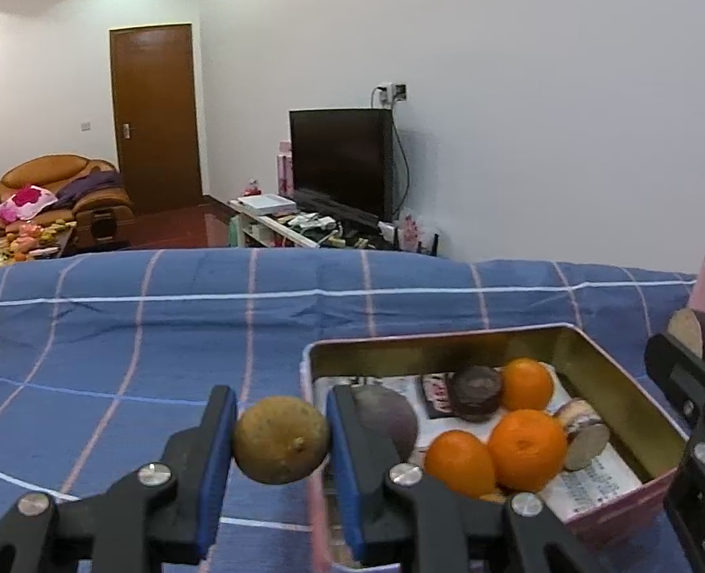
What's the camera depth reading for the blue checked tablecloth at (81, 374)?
Approximately 10.0 inches

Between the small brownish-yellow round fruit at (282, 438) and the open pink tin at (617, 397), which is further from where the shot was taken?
The open pink tin

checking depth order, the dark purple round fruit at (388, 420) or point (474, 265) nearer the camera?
The dark purple round fruit at (388, 420)

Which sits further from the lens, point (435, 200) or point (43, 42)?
Point (43, 42)

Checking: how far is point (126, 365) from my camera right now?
Approximately 10.6 inches

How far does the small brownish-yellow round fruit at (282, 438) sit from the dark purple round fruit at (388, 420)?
Approximately 3.9 inches

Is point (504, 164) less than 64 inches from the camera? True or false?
True

